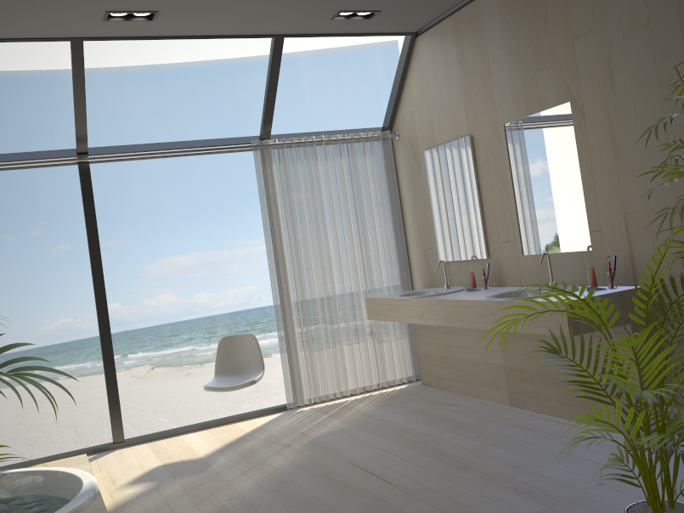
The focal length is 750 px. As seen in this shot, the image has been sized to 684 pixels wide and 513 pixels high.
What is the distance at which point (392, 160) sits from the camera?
244 inches

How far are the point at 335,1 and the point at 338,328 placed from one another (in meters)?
2.51

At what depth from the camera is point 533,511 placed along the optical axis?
125 inches

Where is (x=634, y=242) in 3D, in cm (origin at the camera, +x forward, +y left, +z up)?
(399, -155, 8)

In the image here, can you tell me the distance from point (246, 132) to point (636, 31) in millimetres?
12841

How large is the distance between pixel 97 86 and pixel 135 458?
11.9 meters

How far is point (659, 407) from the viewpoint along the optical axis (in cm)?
214

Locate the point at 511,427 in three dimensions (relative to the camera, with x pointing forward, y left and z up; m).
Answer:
(4.50, -1.00, -1.01)

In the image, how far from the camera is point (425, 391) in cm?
589

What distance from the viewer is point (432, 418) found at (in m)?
4.99

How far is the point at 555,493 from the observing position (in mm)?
3344

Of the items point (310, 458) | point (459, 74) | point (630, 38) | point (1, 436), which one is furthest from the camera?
point (1, 436)

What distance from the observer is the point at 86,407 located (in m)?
15.0

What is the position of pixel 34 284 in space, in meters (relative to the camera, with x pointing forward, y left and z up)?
(14.72, 6.00, -0.55)

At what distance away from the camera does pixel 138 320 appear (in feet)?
50.6

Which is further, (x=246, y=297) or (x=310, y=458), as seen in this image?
(x=246, y=297)

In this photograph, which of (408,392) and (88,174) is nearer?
(88,174)

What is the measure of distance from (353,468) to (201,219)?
12.2 m

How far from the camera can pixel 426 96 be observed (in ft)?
18.8

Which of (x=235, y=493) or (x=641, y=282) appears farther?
(x=235, y=493)

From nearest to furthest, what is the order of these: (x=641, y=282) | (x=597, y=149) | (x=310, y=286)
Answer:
(x=641, y=282) < (x=597, y=149) < (x=310, y=286)

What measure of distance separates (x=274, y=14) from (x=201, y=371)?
1188cm

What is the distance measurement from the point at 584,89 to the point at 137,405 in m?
13.1
